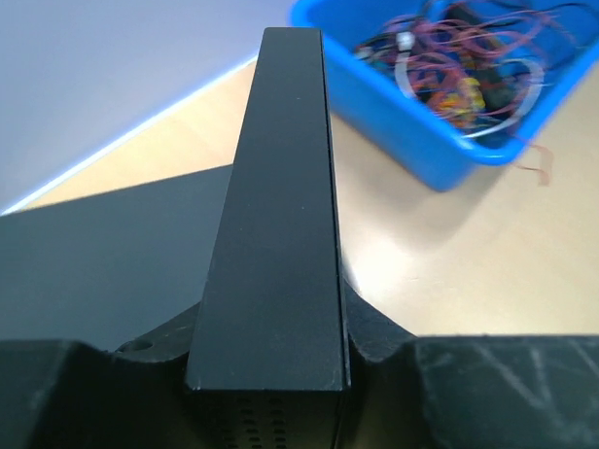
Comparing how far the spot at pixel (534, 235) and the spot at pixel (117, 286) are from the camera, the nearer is the spot at pixel (117, 286).
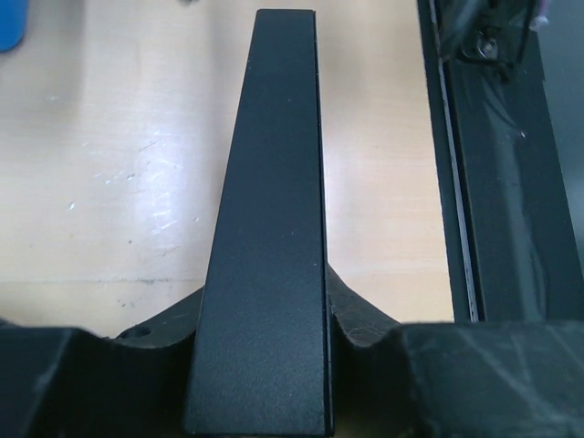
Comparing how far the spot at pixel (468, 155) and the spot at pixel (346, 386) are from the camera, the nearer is the spot at pixel (346, 386).
